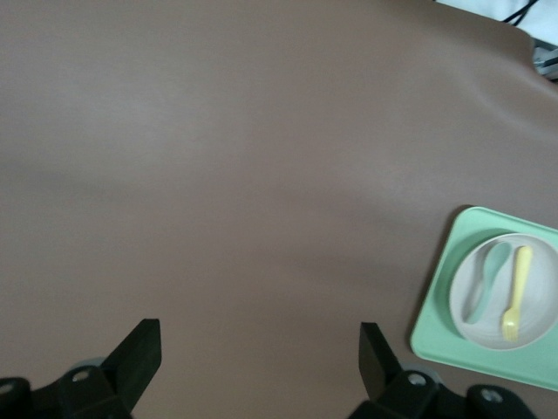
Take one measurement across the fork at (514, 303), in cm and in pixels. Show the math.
Actual span ≈ 15.8 cm
Opposite edges: (508, 339), (524, 246)
Span in the image = √((524 − 508)² + (339 − 246)²) = 94 px
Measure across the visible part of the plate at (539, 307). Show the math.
Actual span ≈ 19.0 cm
Opposite edges: (503, 235), (503, 349)
Span in the image = 349 − 235 = 114 px
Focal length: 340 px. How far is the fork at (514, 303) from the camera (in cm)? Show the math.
Depth = focal length × actual span / span in the image = 340 × 15.8 / 94 = 57.1 cm
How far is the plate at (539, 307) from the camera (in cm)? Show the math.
Depth = focal length × actual span / span in the image = 340 × 19.0 / 114 = 56.7 cm
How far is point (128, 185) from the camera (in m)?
0.492
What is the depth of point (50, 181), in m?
0.483
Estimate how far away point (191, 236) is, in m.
0.509
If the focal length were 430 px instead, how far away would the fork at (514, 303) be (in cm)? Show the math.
Depth = focal length × actual span / span in the image = 430 × 15.8 / 94 = 72.3 cm
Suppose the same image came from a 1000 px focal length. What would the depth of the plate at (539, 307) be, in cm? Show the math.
Depth = focal length × actual span / span in the image = 1000 × 19.0 / 114 = 166.7 cm
